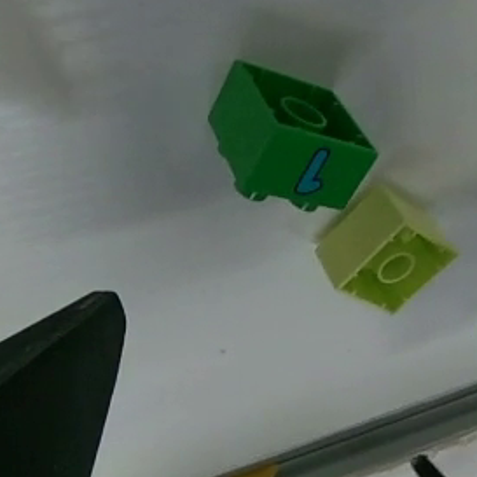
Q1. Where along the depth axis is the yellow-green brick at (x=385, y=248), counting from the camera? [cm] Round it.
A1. 22 cm or so.

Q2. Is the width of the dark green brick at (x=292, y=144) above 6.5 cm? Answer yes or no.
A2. no

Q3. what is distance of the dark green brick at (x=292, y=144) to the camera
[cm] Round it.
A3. That's 16 cm.

